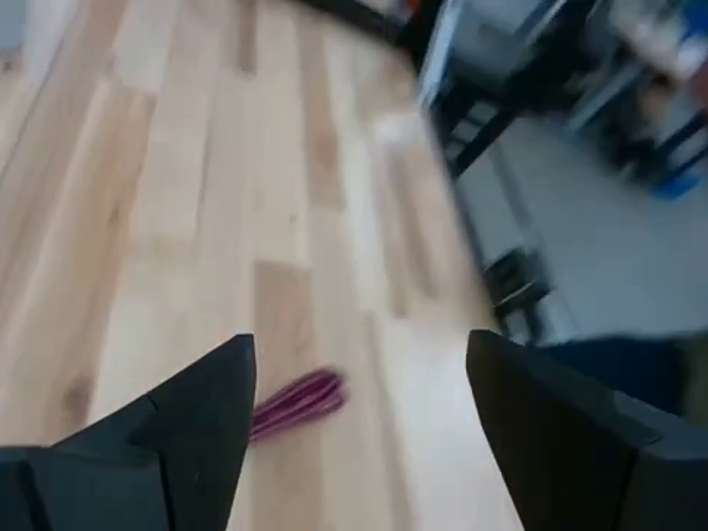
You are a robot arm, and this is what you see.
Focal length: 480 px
I need to know which of point [615, 124] and point [440, 42] is farther from the camera.
a) point [440, 42] b) point [615, 124]
b) point [615, 124]
How far away from the viewer does point [12, 161] sit?
a) 282 millimetres b) 614 millimetres
a) 282 millimetres
Point [615, 124] from point [652, 283], distance?
a) 431 millimetres b) 1271 millimetres c) 740 millimetres
b) 1271 millimetres
If I'm looking through this camera, how far away is point [369, 409]?
a) 321 millimetres b) 684 millimetres c) 1459 millimetres
a) 321 millimetres
